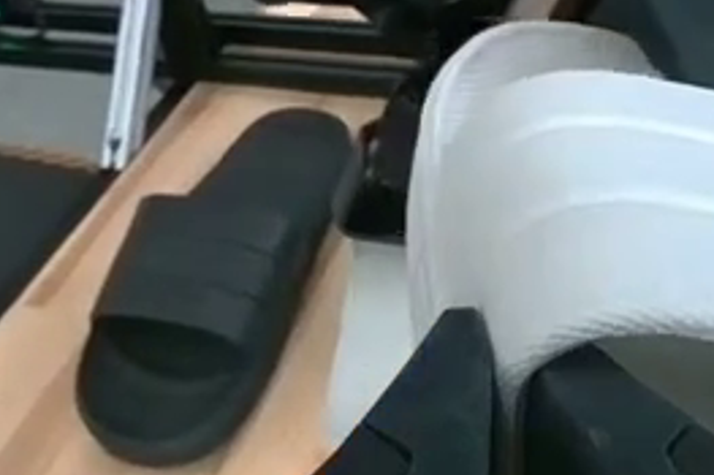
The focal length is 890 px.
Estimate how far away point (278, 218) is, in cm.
50.8
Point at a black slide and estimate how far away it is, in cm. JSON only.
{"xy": [196, 310], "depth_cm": 45.8}
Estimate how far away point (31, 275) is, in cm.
56.9
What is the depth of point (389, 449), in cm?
7.1
